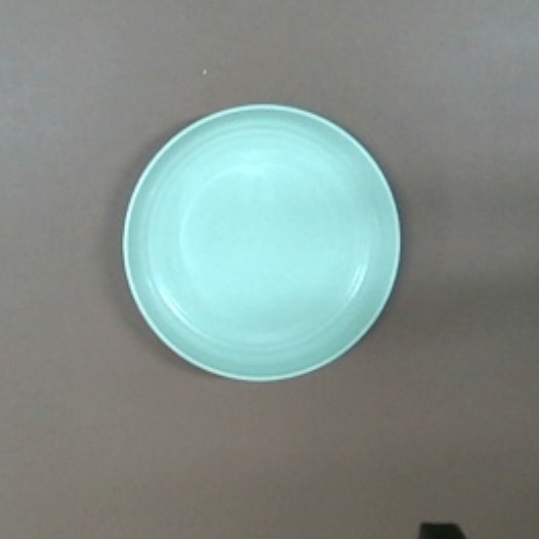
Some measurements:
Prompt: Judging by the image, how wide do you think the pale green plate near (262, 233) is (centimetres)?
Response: I'd estimate 18.3 cm.

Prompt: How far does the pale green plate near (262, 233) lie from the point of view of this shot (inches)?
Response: I'd estimate 21.5 in.

